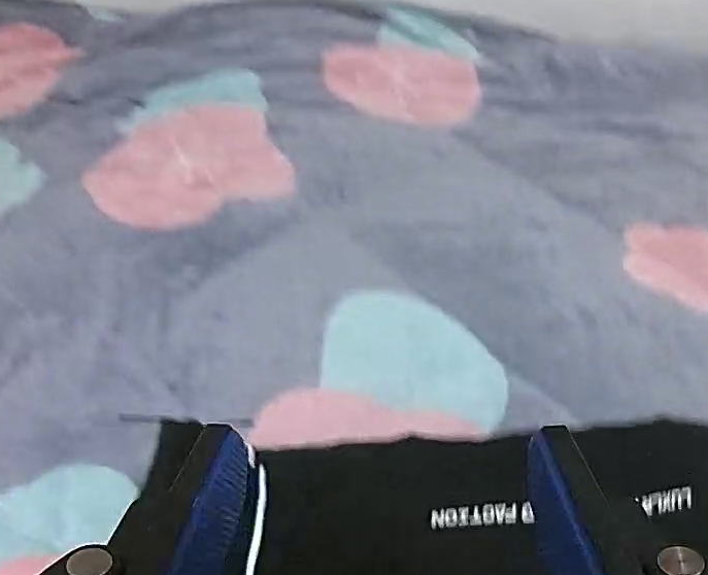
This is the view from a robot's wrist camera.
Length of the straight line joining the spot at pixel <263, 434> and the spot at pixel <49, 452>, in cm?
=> 18.0 centimetres
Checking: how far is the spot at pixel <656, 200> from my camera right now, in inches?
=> The depth is 28.5 inches.
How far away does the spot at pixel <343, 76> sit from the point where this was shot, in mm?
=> Approximately 840 millimetres.
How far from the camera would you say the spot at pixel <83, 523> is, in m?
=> Roughly 0.425 metres from the viewpoint.
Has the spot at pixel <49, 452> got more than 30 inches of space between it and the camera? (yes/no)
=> No.
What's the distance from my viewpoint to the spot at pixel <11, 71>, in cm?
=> Close to 84.3 centimetres.
